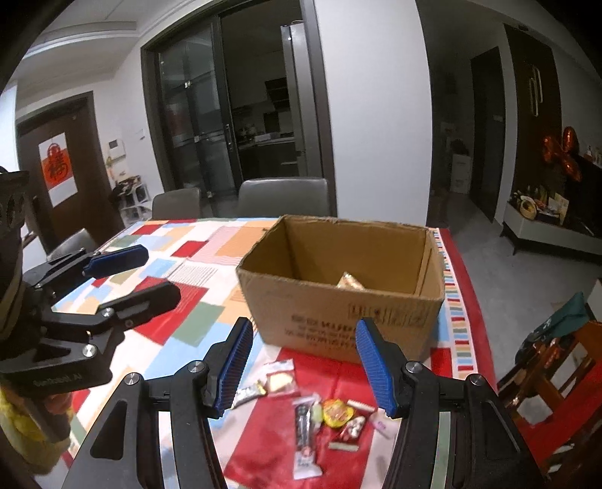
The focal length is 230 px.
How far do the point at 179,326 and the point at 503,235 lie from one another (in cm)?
274.4

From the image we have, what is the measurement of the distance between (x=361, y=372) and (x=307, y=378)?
0.076m

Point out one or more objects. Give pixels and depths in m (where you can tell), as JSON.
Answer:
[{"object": "yellow-red sweet", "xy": [337, 412], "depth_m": 0.231}, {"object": "clear cracker packet", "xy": [278, 378]}, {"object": "dark bar", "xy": [307, 418], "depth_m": 0.230}, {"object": "open cardboard box", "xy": [339, 293], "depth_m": 0.223}]

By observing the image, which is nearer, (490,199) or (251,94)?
(490,199)

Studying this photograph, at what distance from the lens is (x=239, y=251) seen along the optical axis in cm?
60.4

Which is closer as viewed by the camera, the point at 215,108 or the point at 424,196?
the point at 424,196

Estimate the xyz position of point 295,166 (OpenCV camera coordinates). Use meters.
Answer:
(-0.138, -1.398, 3.325)

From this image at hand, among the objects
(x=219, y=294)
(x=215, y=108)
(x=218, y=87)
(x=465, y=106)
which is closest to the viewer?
(x=219, y=294)

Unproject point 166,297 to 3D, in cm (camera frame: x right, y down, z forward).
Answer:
(-8.1, 2.2, 11.8)

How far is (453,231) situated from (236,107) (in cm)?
365.4

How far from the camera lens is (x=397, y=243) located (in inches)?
12.73

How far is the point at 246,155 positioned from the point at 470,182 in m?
3.466

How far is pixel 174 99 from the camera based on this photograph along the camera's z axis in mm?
1381

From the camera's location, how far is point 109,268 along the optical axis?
5.39 inches

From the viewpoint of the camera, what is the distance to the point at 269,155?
11.024 ft

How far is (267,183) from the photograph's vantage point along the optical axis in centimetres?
80.8

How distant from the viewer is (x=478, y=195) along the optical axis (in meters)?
2.404

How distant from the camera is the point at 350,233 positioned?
0.344 metres
